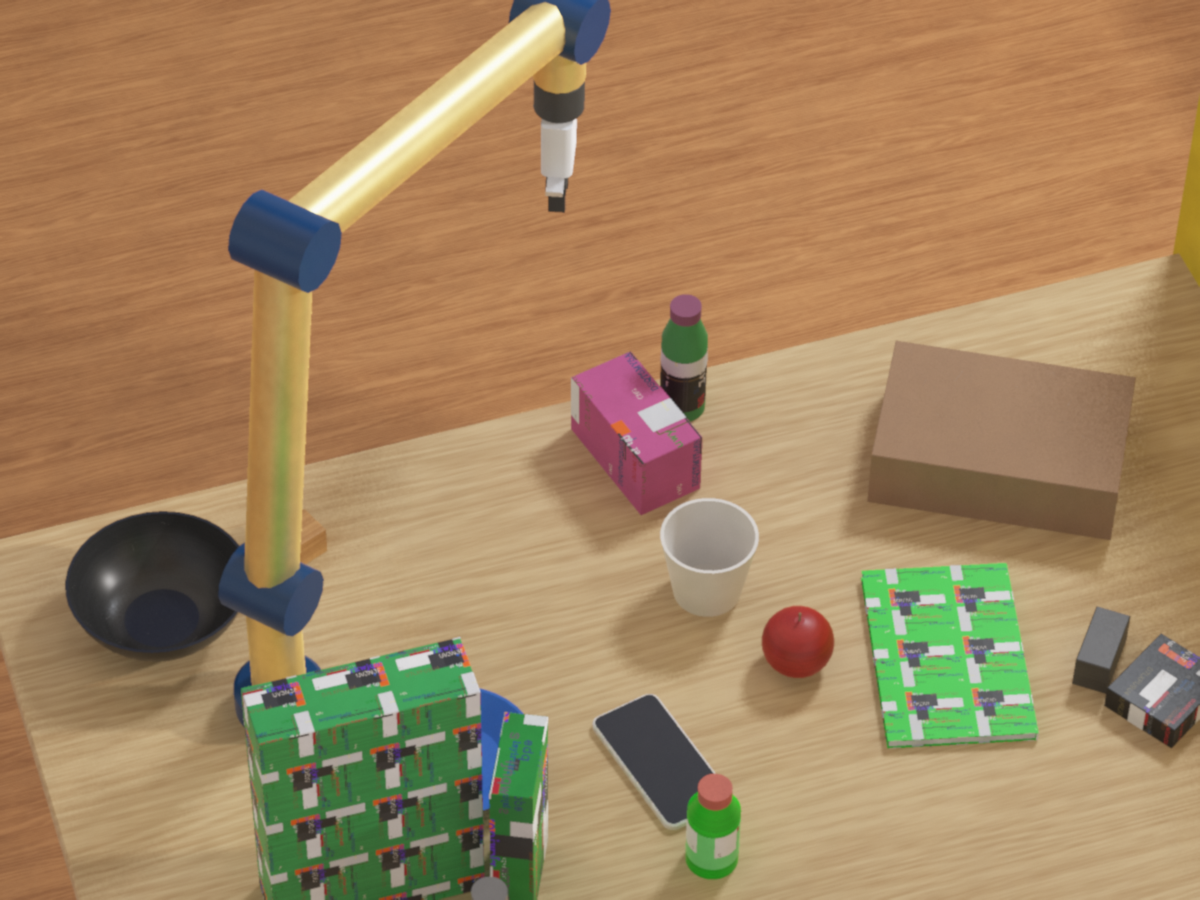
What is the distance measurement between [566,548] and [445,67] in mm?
1469

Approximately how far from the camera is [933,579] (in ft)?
12.124

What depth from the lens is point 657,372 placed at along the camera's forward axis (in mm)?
4720

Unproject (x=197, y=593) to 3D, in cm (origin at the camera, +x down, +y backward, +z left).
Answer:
(13.4, -368.4, 37.5)

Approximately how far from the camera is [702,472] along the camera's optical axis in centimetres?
379.6

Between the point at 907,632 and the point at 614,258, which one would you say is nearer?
the point at 907,632

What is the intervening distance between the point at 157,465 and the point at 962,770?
1376 mm

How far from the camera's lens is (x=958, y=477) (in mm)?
3721

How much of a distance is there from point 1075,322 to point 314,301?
46.81 inches

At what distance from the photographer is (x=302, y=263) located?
3.184m

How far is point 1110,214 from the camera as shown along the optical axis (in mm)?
4904

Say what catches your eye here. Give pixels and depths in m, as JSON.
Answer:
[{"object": "cup", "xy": [708, 554], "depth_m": 3.708}, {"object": "phone", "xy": [654, 756], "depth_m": 3.559}]

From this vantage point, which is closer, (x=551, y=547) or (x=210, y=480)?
(x=551, y=547)

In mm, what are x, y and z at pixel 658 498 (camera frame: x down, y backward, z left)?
(46, -3755, -56)

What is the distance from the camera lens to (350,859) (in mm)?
3379

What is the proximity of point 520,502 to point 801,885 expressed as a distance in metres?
0.510

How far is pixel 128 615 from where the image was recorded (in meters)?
3.667
